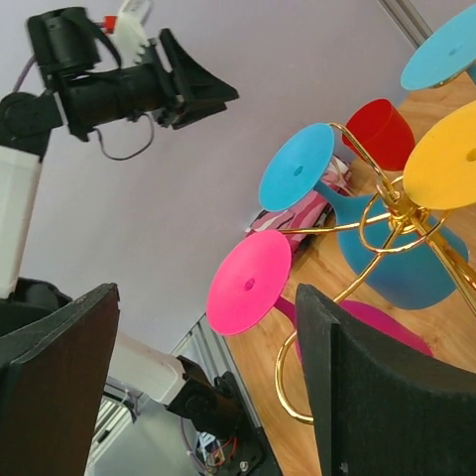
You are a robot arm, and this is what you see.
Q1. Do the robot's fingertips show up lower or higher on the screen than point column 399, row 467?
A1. higher

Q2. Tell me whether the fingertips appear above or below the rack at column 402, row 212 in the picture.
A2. below

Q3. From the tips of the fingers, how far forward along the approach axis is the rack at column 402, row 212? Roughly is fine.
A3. 79 mm

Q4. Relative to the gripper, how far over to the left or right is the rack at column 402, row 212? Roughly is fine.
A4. 104 mm right

